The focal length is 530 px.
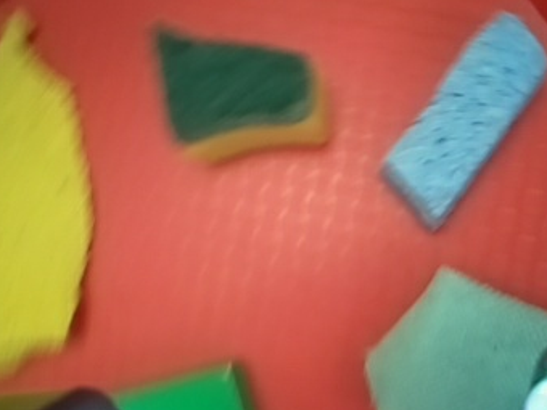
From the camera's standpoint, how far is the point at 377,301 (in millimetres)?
184

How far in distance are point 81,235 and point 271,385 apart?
3.49 inches

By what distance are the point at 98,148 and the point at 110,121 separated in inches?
0.44

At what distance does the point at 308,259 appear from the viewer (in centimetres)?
19.0

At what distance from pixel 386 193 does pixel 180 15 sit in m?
0.104

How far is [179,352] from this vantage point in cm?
19.4

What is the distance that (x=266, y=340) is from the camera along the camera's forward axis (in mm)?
189

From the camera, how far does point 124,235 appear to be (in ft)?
0.665

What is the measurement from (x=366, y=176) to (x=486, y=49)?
59mm

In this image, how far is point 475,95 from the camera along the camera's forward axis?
0.170 meters

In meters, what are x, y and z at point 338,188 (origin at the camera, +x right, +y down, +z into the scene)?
(0.023, -0.006, 0.191)

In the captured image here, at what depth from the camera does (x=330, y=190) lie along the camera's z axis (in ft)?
0.628

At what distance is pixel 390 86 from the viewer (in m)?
0.192

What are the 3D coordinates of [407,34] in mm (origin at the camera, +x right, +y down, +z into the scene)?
(49, -63, 193)

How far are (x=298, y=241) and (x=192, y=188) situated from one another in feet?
0.144

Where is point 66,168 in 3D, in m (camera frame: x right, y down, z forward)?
(-0.078, -0.014, 0.208)

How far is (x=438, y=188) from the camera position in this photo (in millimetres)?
169

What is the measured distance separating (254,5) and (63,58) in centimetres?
7.7
